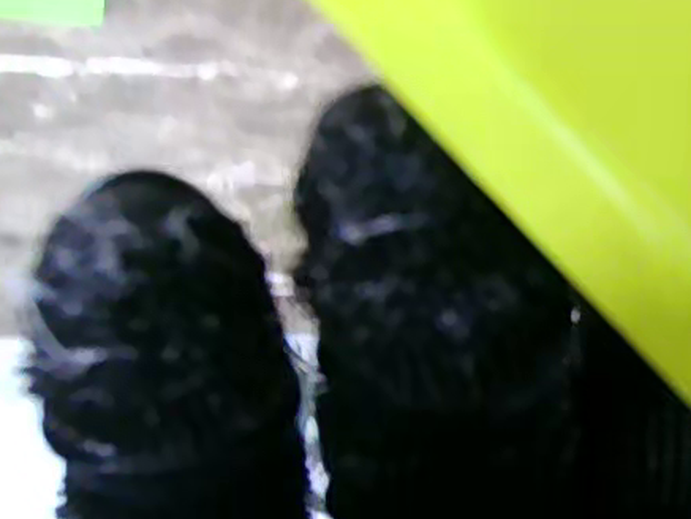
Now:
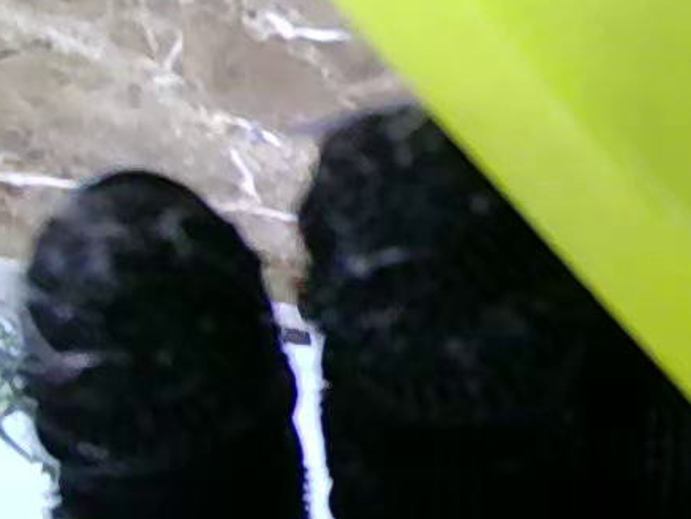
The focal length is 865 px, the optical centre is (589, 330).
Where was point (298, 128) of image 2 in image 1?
hidden
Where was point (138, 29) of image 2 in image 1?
hidden
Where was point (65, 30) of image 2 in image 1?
hidden
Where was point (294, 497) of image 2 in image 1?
on the gripper
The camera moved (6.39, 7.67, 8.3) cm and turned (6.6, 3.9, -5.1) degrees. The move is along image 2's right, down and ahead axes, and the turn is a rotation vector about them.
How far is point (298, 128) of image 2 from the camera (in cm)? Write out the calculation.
Same point in image 1: hidden, so can't triangulate
Depth ≈ 33.1 cm
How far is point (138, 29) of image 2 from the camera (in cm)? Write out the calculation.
Same point in image 1: hidden, so can't triangulate
Depth ≈ 27.1 cm
